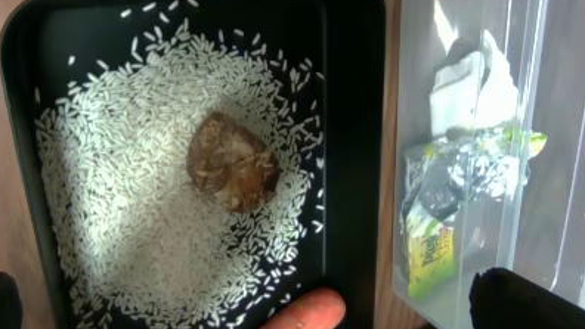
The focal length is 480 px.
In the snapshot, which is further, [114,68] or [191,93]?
[191,93]

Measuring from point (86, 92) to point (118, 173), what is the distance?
4.5cm

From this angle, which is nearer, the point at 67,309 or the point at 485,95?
the point at 67,309

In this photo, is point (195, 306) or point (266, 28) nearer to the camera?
point (266, 28)

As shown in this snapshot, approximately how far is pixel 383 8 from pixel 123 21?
133mm

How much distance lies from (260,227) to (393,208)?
117mm

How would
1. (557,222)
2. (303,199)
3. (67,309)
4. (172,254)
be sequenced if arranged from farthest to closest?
(557,222) > (303,199) > (172,254) > (67,309)

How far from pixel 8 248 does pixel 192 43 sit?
0.444 feet

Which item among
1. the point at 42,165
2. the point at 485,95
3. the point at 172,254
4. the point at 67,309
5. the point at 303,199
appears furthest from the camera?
the point at 485,95

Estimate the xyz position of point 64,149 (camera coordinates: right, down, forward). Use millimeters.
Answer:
(-109, -7, 220)

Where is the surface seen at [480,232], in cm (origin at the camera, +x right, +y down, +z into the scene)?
(14.0, 5.0, 37.8)

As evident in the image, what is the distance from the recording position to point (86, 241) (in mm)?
241

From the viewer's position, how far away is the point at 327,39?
28.3 centimetres

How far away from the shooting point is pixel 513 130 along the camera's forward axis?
326 mm

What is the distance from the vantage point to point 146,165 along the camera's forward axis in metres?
0.25

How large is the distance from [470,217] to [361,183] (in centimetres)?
11.6

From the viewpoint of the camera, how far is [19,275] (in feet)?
0.75

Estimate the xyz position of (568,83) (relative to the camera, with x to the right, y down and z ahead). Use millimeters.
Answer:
(196, -59, 357)

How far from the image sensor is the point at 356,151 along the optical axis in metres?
0.30

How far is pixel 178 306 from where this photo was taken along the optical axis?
11.27 inches

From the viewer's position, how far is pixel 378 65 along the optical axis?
269 mm

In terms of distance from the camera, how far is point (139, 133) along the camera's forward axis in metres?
0.24

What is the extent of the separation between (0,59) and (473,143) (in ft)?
1.00
